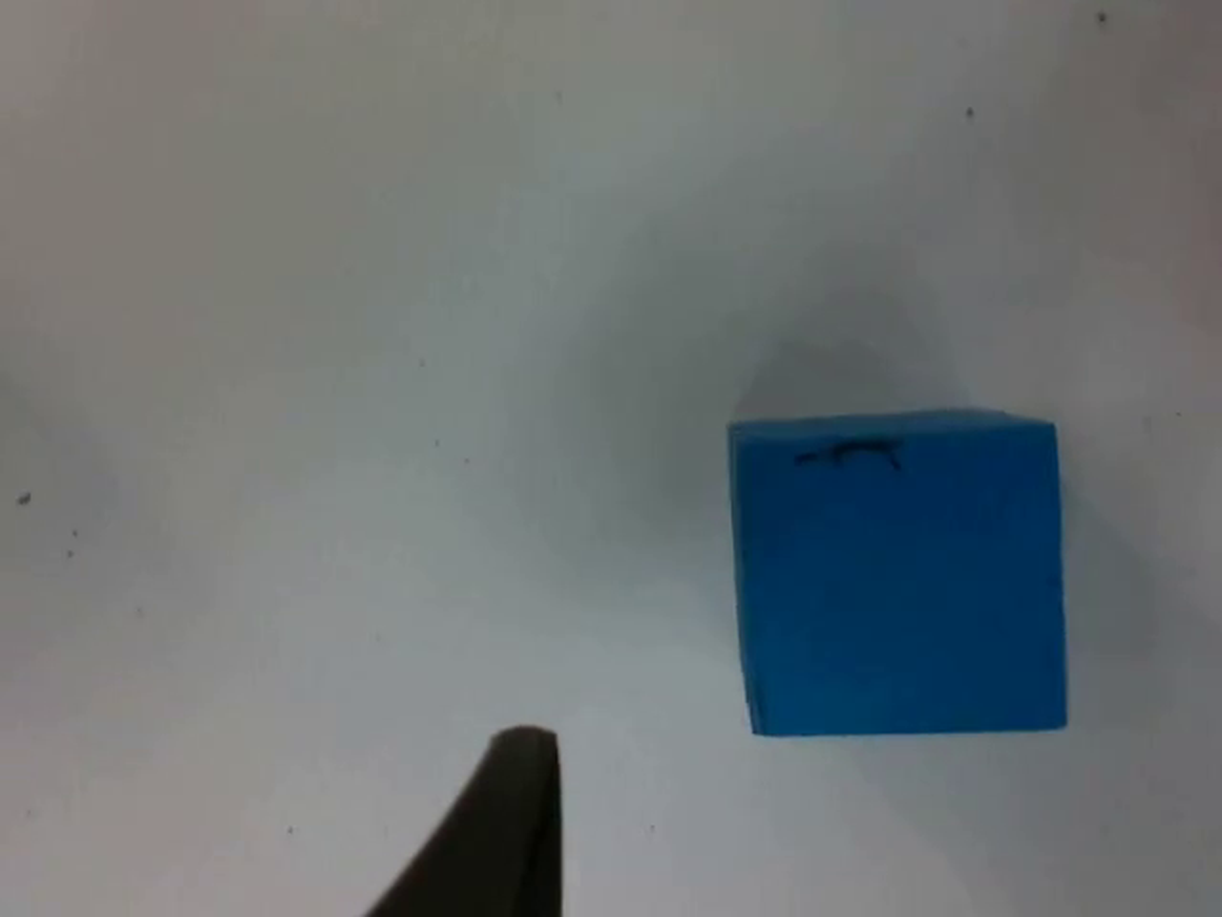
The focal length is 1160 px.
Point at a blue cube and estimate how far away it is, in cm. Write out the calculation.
Location: (900, 575)
Endpoints: (735, 580), (1062, 568)
Apparent span = sqrt((1062 - 735)**2 + (580 - 568)**2) = 327 px
Real span ~ 5.1 cm
Depth = focal length * real span / apparent span = 1160 * 5.1 / 327 = 18.1 cm
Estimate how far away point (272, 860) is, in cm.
25.0
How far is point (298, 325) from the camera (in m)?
0.238
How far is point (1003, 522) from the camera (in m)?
0.186
